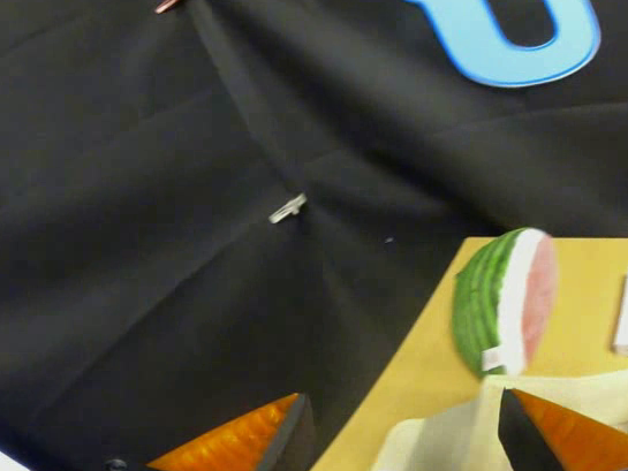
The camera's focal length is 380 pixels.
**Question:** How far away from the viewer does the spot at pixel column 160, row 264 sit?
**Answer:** roughly 87 cm

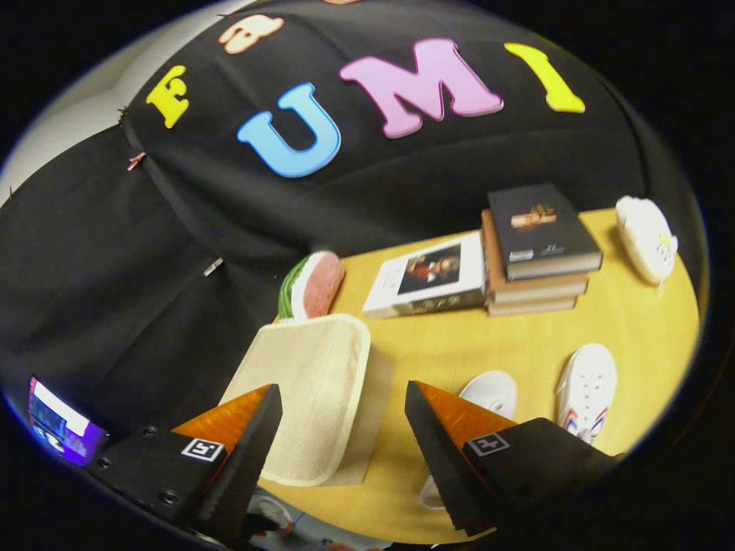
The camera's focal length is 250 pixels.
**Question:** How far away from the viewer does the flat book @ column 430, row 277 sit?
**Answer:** roughly 53 cm

